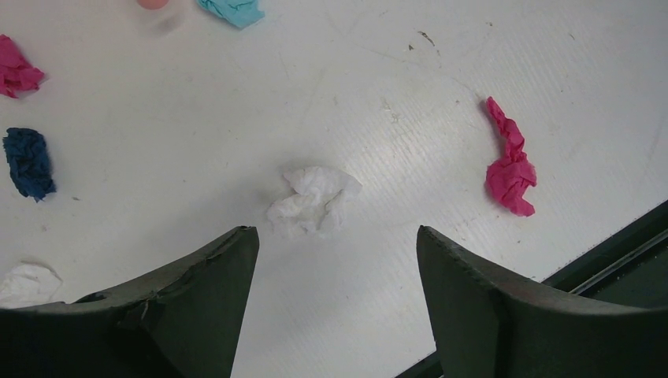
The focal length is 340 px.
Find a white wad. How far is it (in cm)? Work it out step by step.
Location: (314, 201)
Edge pixels: (299, 233), (328, 166)
Apparent size = sqrt((328 - 299)**2 + (233 - 166)**2) = 73 px
Physical size ~ 6.2 cm
Depth = focal length * physical size / apparent size = 340 * 6.2 / 73 = 28.9 cm
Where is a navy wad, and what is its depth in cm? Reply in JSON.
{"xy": [27, 163], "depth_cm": 26.5}
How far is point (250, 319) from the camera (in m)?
0.290
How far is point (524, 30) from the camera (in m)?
0.293
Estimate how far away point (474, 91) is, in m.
0.293
